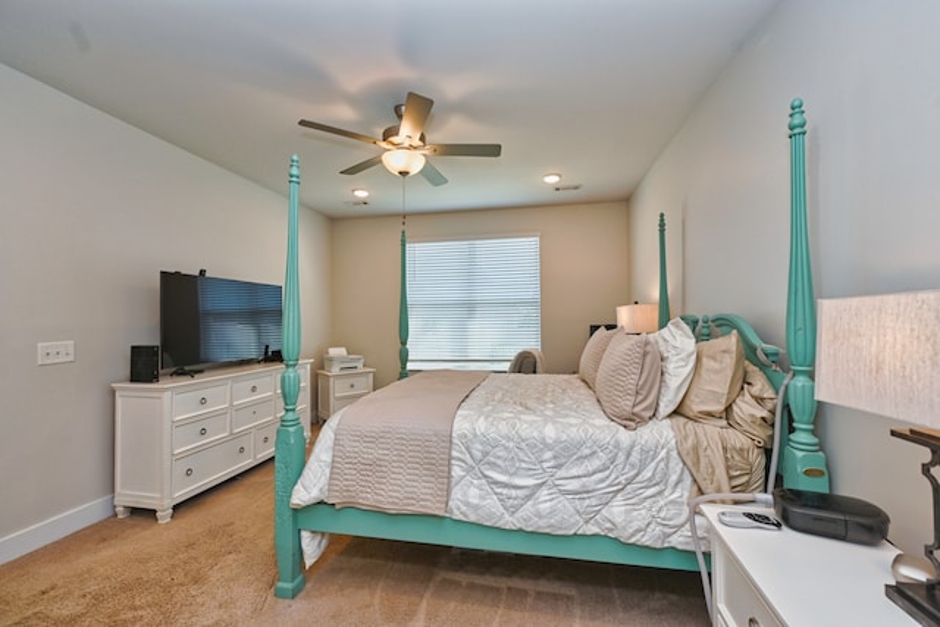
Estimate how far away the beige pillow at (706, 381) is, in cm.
163.4
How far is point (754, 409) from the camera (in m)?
1.51
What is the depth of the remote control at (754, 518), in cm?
110.6
